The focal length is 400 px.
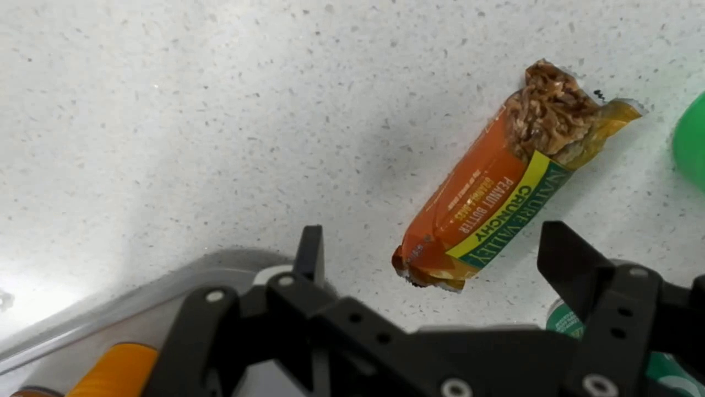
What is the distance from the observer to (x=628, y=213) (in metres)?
0.210

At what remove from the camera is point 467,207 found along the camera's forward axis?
0.607ft

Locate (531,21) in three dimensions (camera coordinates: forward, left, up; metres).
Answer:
(0.167, -0.073, 0.072)

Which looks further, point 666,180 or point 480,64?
point 666,180

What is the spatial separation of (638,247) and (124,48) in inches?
11.08

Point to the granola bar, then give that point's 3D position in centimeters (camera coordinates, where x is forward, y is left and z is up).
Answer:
(484, 193), at (18.0, -5.8, 0.0)

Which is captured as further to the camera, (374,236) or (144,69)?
(374,236)

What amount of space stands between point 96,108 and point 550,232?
0.219 m

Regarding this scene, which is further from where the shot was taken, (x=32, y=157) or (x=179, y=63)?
(x=32, y=157)

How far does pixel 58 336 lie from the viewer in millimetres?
278

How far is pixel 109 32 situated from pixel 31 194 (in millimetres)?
119

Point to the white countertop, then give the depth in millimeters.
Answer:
[164,138], 209 millimeters

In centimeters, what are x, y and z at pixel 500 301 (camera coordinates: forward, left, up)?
(24.9, -8.9, -6.7)

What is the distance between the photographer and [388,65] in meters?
0.181

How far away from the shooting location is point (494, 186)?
0.178 m

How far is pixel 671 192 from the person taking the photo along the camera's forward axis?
7.94 inches

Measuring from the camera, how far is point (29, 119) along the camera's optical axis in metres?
0.210

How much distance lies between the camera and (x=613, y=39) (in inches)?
6.62

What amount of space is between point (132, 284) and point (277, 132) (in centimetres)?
15.7
